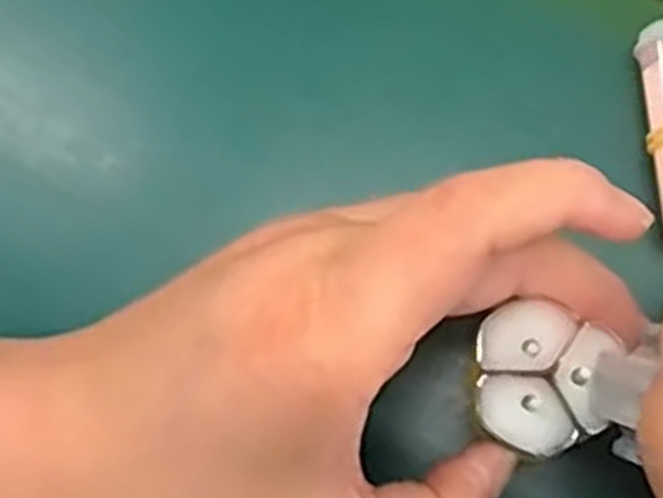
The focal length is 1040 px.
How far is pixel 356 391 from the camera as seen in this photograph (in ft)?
0.665

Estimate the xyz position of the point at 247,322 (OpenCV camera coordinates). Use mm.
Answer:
(-16, 15, 209)

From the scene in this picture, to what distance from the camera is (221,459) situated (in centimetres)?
20.7

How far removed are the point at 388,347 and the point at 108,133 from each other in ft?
0.493

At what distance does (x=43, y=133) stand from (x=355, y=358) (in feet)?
0.526

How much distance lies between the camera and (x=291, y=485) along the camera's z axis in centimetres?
20.9

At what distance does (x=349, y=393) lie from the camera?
0.202 m

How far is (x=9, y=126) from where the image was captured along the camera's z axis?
32.2 centimetres

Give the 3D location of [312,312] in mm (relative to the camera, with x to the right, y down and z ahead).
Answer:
(-3, 12, 202)

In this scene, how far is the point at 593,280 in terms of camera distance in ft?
0.762

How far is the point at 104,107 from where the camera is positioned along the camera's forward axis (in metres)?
0.321

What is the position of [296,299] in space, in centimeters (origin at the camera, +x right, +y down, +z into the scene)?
(-0.6, 1.0, 20.5)

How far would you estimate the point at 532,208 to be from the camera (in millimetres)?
205

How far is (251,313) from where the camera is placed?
21.0cm

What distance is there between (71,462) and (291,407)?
53mm

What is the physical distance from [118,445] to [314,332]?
5.0cm
